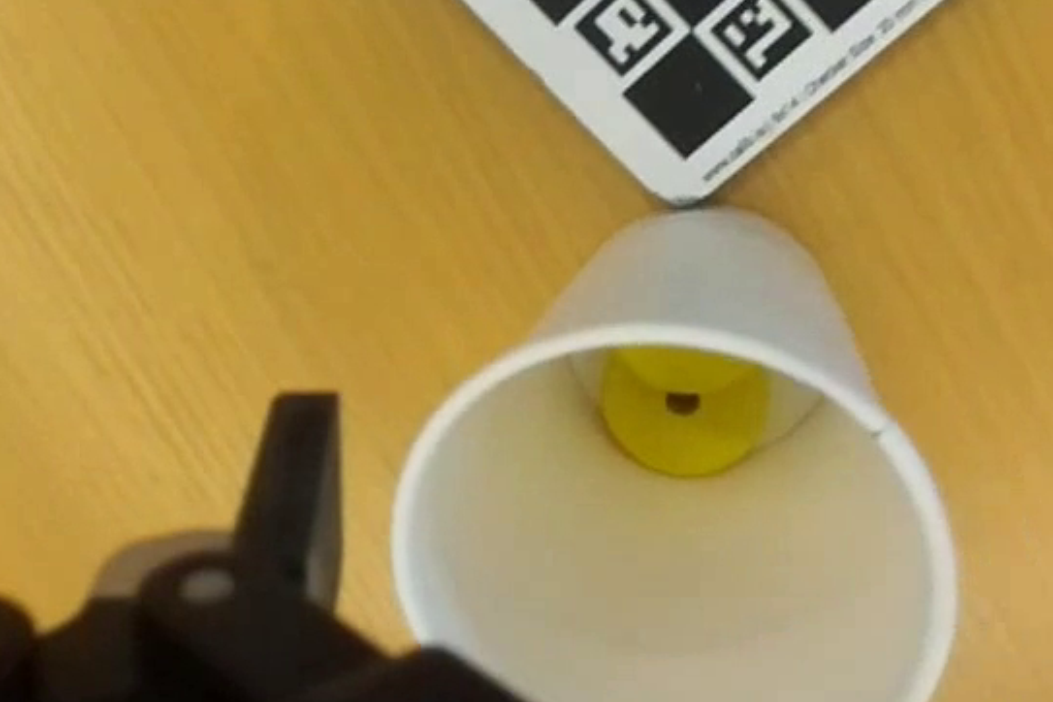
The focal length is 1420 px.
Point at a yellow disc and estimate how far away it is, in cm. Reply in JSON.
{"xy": [689, 431], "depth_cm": 30.8}
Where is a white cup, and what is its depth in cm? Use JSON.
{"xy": [714, 615], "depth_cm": 26.4}
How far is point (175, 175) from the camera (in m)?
0.34
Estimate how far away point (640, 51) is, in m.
0.30
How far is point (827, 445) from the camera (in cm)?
29.3
